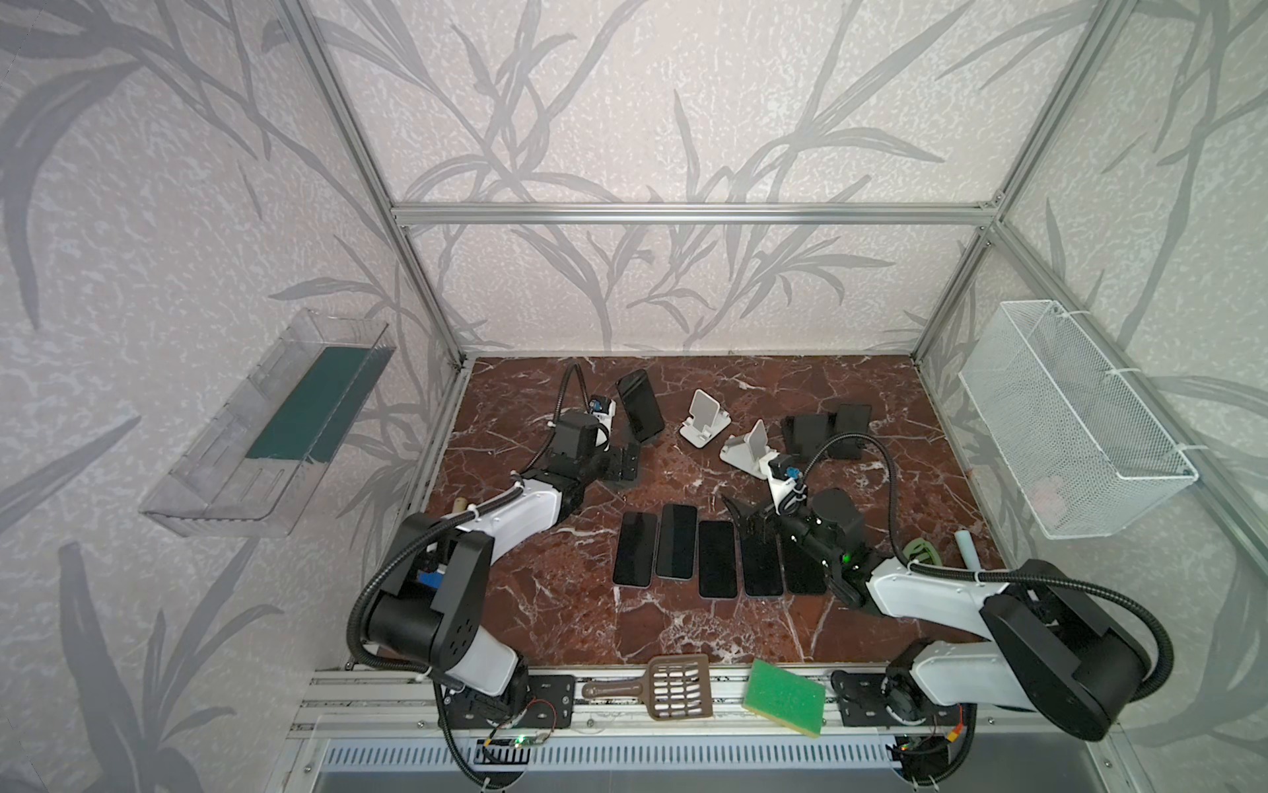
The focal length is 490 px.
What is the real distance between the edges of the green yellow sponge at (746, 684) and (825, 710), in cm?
12.2
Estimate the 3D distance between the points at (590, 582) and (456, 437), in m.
0.467
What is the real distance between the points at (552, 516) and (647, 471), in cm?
39.6
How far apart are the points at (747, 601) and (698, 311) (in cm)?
66.5
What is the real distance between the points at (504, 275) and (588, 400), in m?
0.464
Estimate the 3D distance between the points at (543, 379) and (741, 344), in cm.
51.7
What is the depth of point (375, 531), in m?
0.951
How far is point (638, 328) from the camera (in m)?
1.235
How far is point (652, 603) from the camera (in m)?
0.859
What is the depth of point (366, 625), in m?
0.454
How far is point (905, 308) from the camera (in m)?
1.193
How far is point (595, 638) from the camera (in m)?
0.820
